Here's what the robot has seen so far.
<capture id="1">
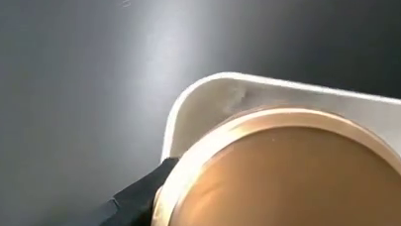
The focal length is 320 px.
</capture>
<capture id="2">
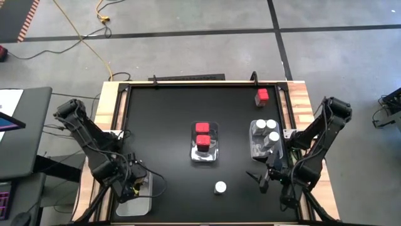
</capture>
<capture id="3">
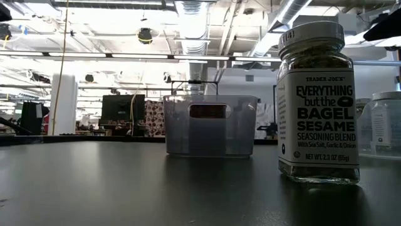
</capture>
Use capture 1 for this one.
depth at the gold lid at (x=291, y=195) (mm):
69
